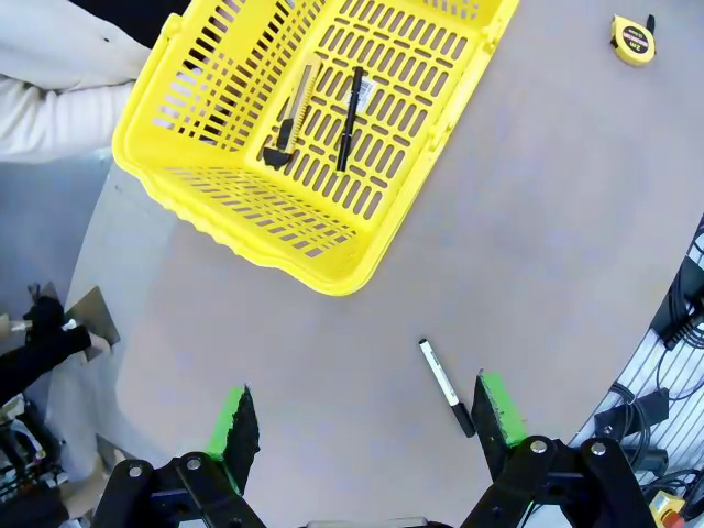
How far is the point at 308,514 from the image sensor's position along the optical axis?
0.511 metres

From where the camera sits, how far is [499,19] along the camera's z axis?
0.730 feet

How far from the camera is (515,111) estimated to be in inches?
15.88

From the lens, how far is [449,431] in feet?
1.495

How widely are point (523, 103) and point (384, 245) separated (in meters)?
0.284

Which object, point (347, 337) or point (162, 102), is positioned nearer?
point (162, 102)

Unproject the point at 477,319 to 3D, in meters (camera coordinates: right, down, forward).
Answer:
(0.146, 0.059, 0.436)

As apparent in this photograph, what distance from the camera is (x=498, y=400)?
0.128m

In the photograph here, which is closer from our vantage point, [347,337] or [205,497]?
[205,497]

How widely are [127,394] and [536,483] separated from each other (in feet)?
2.136

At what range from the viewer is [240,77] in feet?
1.249

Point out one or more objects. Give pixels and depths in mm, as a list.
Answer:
- knife (292, 116): 442 mm
- pen (350, 120): 427 mm

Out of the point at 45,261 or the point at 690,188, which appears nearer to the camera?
the point at 690,188

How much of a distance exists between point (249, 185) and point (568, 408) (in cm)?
45.6

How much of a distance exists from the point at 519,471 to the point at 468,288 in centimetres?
35.7

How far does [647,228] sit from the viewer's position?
381mm

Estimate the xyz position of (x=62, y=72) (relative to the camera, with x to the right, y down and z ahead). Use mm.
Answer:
(-322, -219, 322)

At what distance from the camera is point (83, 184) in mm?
1639
